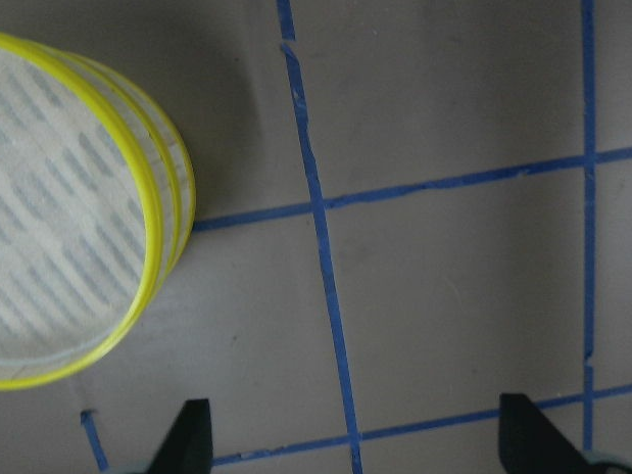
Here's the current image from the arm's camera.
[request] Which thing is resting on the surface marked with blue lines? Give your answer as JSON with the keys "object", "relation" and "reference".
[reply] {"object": "round object with a yellow rim", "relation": "on", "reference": "grey surface with blue lines"}
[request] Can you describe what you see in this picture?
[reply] A round, pale, striped object with a yellow rim sits at the left on a grey surface marked with a grid of blue lines, and dark gripper tips show at the bottom edge.
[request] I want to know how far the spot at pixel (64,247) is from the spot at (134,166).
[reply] 9.7 centimeters
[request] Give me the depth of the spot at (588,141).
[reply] 40.1 centimeters
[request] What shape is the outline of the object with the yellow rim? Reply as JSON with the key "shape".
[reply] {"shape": "round"}
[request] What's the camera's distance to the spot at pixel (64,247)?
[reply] 31.7 centimeters
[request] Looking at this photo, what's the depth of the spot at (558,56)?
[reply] 38.1 centimeters
